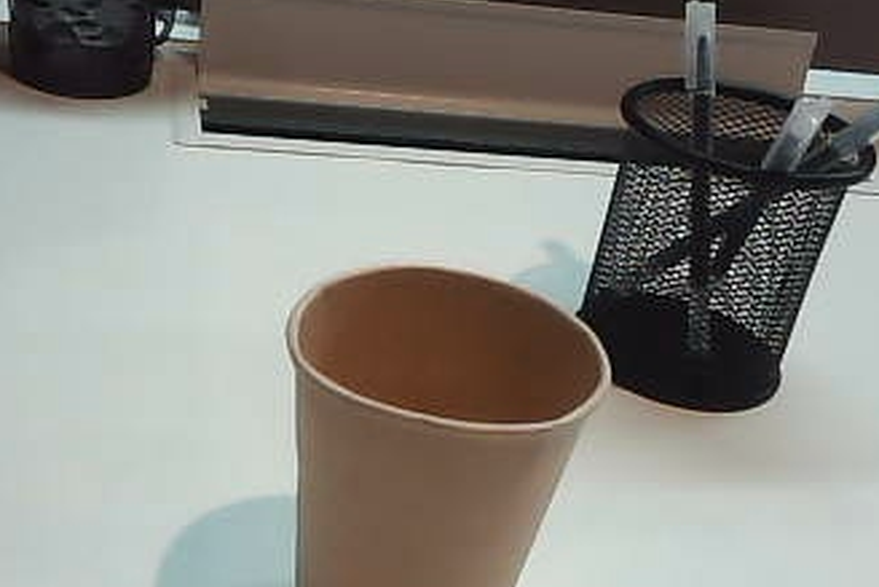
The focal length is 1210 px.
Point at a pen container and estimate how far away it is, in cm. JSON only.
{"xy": [722, 245], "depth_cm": 42.3}
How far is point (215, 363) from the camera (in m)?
0.434
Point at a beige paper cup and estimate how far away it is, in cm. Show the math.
Location: (440, 473)
Endpoints: (298, 485), (558, 485)
Size in pixels = 558 - 298 = 260 px
Physical size ≈ 6.1 cm
Distance = focal length · physical size / size in pixels = 1210 · 6.1 / 260 = 28.4 cm
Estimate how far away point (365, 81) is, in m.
0.702
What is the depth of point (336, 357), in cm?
31.2
